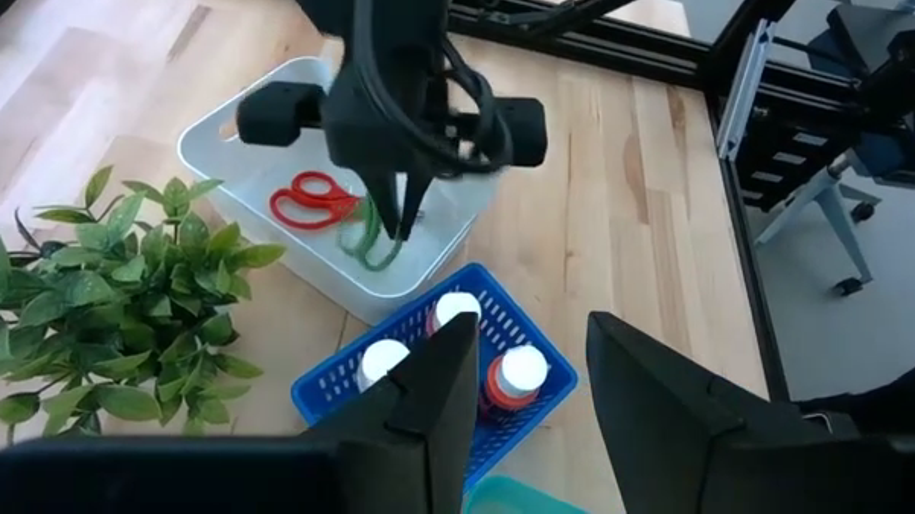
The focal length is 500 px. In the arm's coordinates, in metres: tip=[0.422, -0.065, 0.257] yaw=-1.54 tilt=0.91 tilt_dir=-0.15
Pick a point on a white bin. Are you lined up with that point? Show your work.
White bin: at (255, 169)
Spot straight below the gripper: (420, 471)
Error right in the picture: about -0.152 m
Error up in the picture: about 0.219 m
Picture right, in the arm's axes = (cos(yaw), sin(yaw)) = (cos(-1.54), sin(-1.54)) = (0.031, -1.000)
Picture up, in the arm's axes = (-sin(yaw), cos(yaw)) = (1.000, 0.031)
Move = error right * picture right + error up * picture up = -0.152 * (0.031, -1.000) + 0.219 * (1.000, 0.031) = (0.214, 0.159) m
Goal = tip + move = (0.422, -0.065) + (0.214, 0.159) = (0.636, 0.094) m
Distance to move = sqrt(0.214^2 + 0.159^2) = 0.267 m
Lined up (within 0.02 m)? 0.267 >= 0.02, so no
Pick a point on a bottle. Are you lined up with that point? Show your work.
Bottle: at (515, 377)
Spot straight below the gripper: (420, 471)
Error right in the picture: about 0.041 m
Error up in the picture: about 0.039 m
Picture right, in the arm's axes = (cos(yaw), sin(yaw)) = (cos(-1.54), sin(-1.54)) = (0.031, -1.000)
Picture up, in the arm's axes = (-sin(yaw), cos(yaw)) = (1.000, 0.031)
Move = error right * picture right + error up * picture up = 0.041 * (0.031, -1.000) + 0.039 * (1.000, 0.031) = (0.040, -0.040) m
Goal = tip + move = (0.422, -0.065) + (0.040, -0.040) = (0.462, -0.105) m
Distance to move = sqrt(0.040^2 + (-0.040)^2) = 0.057 m
Lined up (within 0.02 m)? 0.057 >= 0.02, so no
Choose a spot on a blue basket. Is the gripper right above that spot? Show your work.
Blue basket: at (323, 390)
Spot straight below the gripper: (420, 471)
Error right in the picture: about -0.068 m
Error up in the picture: about 0.040 m
Picture right, in the arm's axes = (cos(yaw), sin(yaw)) = (cos(-1.54), sin(-1.54)) = (0.031, -1.000)
Picture up, in the arm's axes = (-sin(yaw), cos(yaw)) = (1.000, 0.031)
Move = error right * picture right + error up * picture up = -0.068 * (0.031, -1.000) + 0.040 * (1.000, 0.031) = (0.038, 0.069) m
Goal = tip + move = (0.422, -0.065) + (0.038, 0.069) = (0.460, 0.004) m
Distance to move = sqrt(0.038^2 + 0.069^2) = 0.079 m
Lined up (within 0.02 m)? 0.079 >= 0.02, so no
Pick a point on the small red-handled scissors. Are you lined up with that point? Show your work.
Small red-handled scissors: at (337, 201)
Spot straight below the gripper: (420, 471)
Error right in the picture: about -0.084 m
Error up in the picture: about 0.200 m
Picture right, in the arm's axes = (cos(yaw), sin(yaw)) = (cos(-1.54), sin(-1.54)) = (0.031, -1.000)
Picture up, in the arm's axes = (-sin(yaw), cos(yaw)) = (1.000, 0.031)
Move = error right * picture right + error up * picture up = -0.084 * (0.031, -1.000) + 0.200 * (1.000, 0.031) = (0.197, 0.090) m
Goal = tip + move = (0.422, -0.065) + (0.197, 0.090) = (0.619, 0.025) m
Distance to move = sqrt(0.197^2 + 0.090^2) = 0.217 m
Lined up (within 0.02 m)? 0.217 >= 0.02, so no
